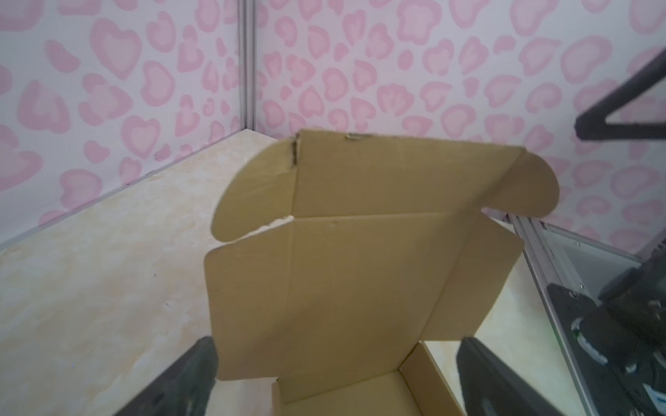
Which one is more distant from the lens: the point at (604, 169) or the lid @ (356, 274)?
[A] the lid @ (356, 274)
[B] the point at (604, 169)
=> B
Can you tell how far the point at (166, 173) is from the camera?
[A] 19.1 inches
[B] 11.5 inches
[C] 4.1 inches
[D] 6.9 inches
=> A
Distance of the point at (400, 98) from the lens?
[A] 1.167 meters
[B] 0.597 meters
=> B
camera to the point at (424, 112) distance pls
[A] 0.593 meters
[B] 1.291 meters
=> A
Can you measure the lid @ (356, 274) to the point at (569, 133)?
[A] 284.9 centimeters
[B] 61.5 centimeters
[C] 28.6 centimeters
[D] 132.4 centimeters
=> B
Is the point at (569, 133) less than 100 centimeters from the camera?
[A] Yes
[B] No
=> A
